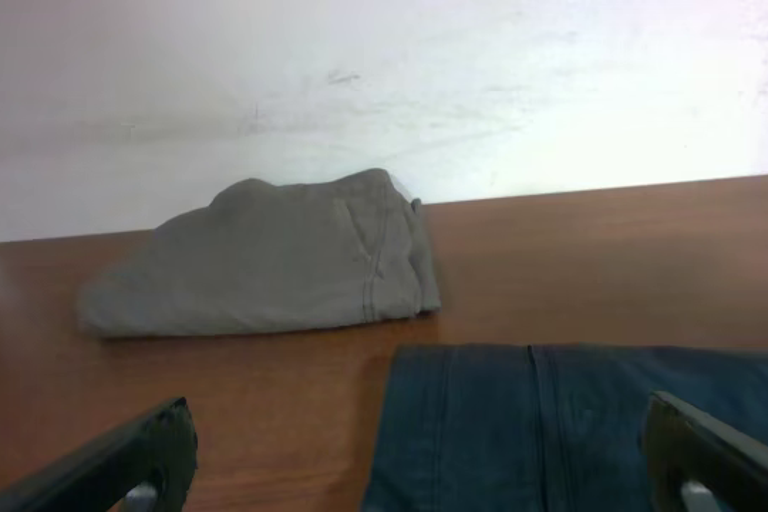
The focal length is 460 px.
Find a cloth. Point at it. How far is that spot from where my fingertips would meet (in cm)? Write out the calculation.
Where the fingertips would meet: at (416, 421), depth ≈ 9.5 cm
Cloth: at (297, 256), depth ≈ 46.1 cm
Ahead = object depth − fingertip depth = 46.1 − 9.5 = 36.6 cm
Right of the fingertips ≈ -12.2 cm
Down from the fingertips ≈ -3.5 cm
Straight-line distance = √(ahead² + right² + down²) = √(36.6² + (-12.2)² + (-3.5)²) = 38.7 cm
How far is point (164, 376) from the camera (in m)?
0.367
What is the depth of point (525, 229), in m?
0.551
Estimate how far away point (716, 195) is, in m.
0.606
